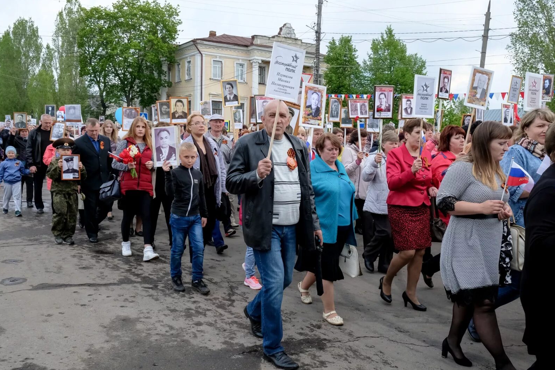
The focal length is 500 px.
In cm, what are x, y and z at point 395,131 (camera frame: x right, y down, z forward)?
(225, -102, 944)

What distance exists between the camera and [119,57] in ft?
159

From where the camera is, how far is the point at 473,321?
4.16 metres

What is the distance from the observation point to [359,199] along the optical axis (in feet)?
27.7

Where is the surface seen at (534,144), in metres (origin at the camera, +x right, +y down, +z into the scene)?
(2.40, -0.37, 4.63)

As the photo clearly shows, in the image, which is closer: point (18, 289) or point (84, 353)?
point (84, 353)

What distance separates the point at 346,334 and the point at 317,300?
1032 mm

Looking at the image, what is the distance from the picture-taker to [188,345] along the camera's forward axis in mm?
4141

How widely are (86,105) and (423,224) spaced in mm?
55940

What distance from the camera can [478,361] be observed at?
413 cm

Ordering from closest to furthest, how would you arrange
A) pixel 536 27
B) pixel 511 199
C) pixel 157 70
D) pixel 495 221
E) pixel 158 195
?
1. pixel 495 221
2. pixel 511 199
3. pixel 158 195
4. pixel 536 27
5. pixel 157 70

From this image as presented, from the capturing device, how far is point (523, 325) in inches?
200

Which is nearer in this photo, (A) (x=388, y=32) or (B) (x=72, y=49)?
(A) (x=388, y=32)

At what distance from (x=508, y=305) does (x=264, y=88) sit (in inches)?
1960

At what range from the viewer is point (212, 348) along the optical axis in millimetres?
4094

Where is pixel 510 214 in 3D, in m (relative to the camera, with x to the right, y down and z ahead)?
(1.75, 0.22, 3.73)

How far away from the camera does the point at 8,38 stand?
205ft

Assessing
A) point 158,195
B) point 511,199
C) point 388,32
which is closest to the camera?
point 511,199

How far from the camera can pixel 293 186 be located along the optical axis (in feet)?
13.1

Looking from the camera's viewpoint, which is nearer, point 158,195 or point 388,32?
point 158,195

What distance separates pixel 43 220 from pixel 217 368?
7.75 metres

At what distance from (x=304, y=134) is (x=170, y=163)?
403 centimetres

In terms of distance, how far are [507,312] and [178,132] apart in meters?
4.54
